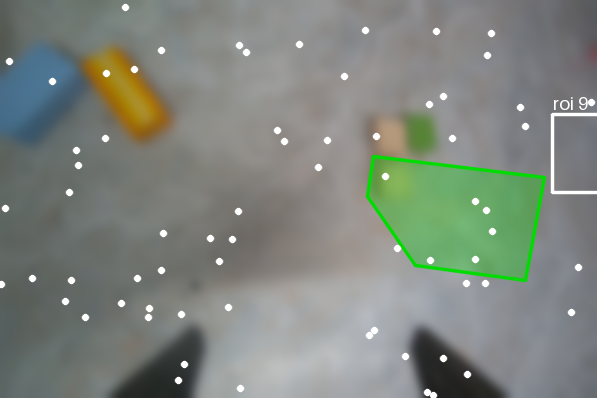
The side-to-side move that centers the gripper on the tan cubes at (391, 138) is 79mm to the right.
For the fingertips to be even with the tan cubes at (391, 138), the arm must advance 149mm.
